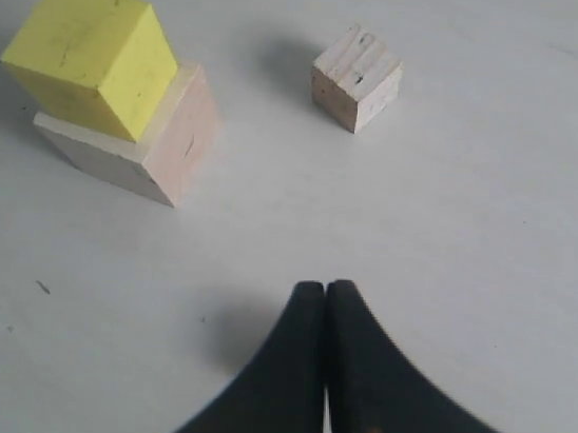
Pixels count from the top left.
<question>If a flashlight at the yellow cube at x=92, y=54 were aimed straight at the small cube at x=357, y=74, which way across the photo would its beam point, right or left?</question>
<answer>Right.</answer>
<question>If a sheet were pulled sideways across the picture so it covered the small cube at x=357, y=74 before the yellow cube at x=92, y=54, which side would it come from, right or left?</question>
<answer>Right.</answer>
